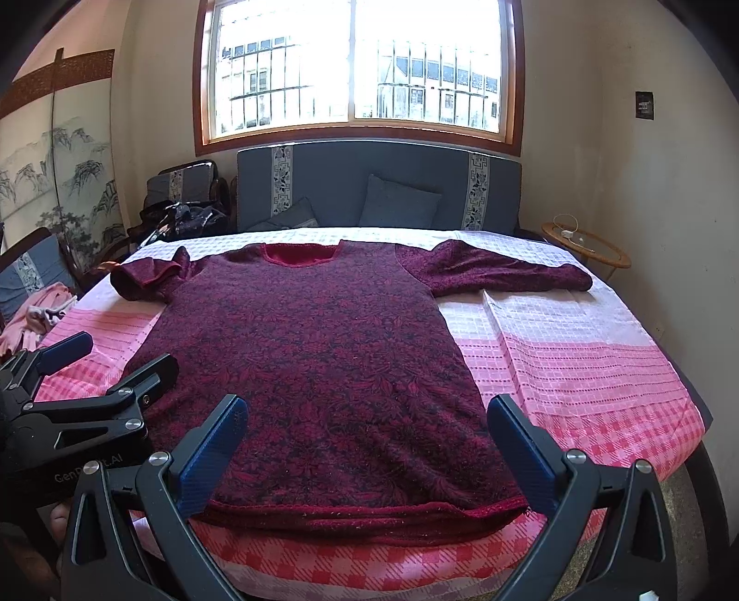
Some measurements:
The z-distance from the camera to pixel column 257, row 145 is 1.35 meters.
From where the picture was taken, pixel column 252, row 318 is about 0.36 meters away.
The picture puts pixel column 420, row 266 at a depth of 0.49 meters.
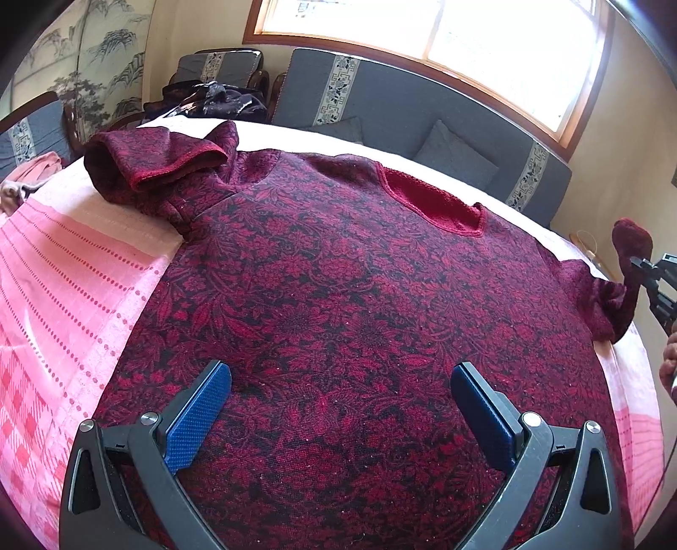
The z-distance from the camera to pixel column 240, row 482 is 0.07 meters.
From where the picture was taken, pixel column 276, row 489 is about 0.07 meters away.
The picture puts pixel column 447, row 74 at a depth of 0.88 meters.
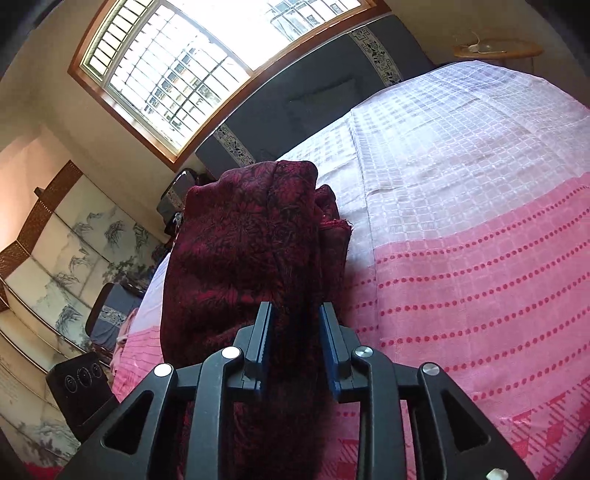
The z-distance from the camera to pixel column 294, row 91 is 0.98 meters.
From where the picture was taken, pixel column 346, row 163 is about 0.32 meters away.
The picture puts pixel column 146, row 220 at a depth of 1.88 meters.
